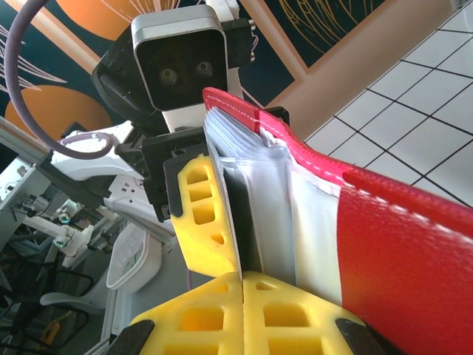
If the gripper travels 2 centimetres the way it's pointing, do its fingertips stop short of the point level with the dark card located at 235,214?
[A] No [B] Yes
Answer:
[A]
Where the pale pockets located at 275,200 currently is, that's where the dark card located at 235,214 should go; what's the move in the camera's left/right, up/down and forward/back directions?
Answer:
right by 1.0 centimetres, up by 0.5 centimetres, back by 1.4 centimetres
